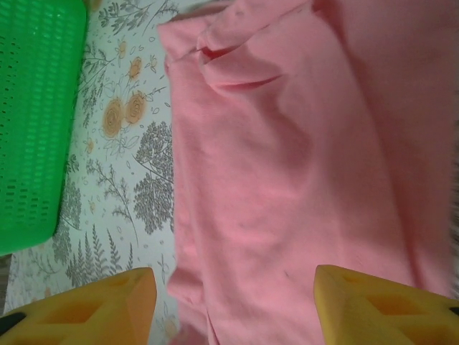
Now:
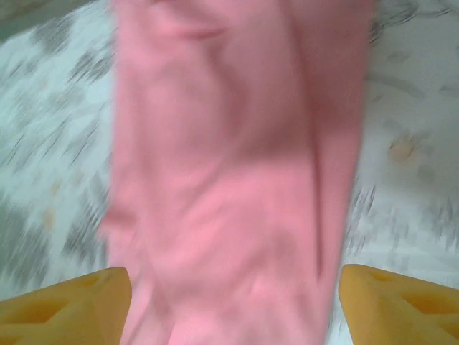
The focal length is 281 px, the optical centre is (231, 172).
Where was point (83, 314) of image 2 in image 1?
on the gripper
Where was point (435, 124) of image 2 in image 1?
out of view
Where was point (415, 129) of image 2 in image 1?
out of view
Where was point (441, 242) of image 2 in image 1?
out of view
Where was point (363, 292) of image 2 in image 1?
on the gripper
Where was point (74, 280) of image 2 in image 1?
on the gripper
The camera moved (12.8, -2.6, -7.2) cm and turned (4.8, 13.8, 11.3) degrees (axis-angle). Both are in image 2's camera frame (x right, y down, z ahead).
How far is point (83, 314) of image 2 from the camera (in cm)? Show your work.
Match in image 1: it moves with the camera, so can't triangulate
Estimated depth ≈ 6.6 cm
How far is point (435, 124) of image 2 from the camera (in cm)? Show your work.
Match in image 1: out of view, so can't triangulate
Estimated depth ≈ 11.7 cm
